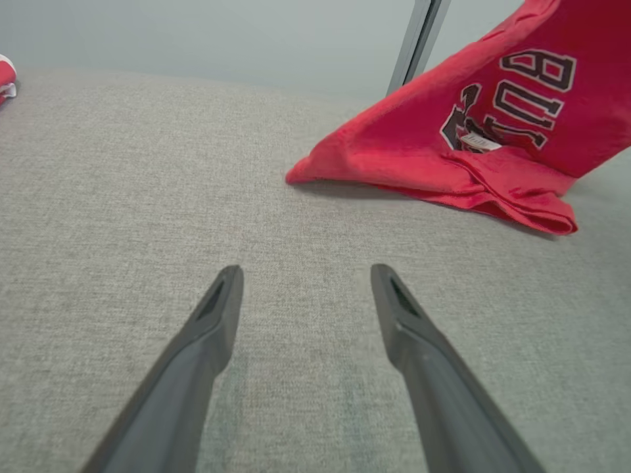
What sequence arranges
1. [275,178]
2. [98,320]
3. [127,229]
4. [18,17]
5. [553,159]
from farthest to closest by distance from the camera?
1. [18,17]
2. [553,159]
3. [275,178]
4. [127,229]
5. [98,320]

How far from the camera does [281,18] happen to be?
1.908 feet

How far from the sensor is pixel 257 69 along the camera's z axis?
0.632 meters

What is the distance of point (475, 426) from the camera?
0.181 ft

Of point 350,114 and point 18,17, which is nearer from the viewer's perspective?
point 350,114

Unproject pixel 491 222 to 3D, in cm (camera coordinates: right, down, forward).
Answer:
(12.5, -1.0, 22.9)

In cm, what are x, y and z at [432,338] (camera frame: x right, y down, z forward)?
(2.7, 2.4, 7.3)

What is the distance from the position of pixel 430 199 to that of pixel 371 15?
1.733 ft

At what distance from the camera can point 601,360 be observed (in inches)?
6.54

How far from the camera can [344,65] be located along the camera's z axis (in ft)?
2.132

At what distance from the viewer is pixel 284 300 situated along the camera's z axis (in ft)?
0.510

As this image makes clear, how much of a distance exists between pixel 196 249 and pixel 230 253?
0.057 ft

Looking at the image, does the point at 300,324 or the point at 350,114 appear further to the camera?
the point at 350,114

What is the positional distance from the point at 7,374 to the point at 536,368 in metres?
0.232

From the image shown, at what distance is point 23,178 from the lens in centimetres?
18.5

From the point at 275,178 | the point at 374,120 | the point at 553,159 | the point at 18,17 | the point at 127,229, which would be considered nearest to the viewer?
the point at 127,229

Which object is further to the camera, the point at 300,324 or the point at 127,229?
the point at 127,229

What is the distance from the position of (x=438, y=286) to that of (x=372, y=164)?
0.086 meters

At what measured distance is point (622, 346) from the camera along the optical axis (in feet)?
0.575

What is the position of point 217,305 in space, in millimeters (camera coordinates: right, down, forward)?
(-26, 18, 85)

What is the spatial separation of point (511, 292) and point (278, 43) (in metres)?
0.607

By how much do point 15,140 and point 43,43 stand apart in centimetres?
52.2

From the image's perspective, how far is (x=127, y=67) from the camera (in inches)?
23.48
